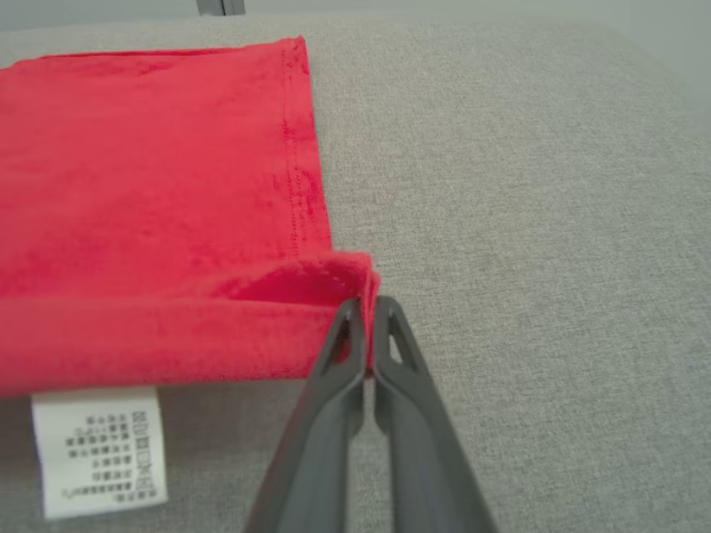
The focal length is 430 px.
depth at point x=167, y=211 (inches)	8.2
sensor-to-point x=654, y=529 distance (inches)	5.7
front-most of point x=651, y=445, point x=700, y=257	point x=651, y=445
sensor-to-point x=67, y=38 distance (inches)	13.3
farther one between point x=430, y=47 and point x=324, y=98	point x=430, y=47
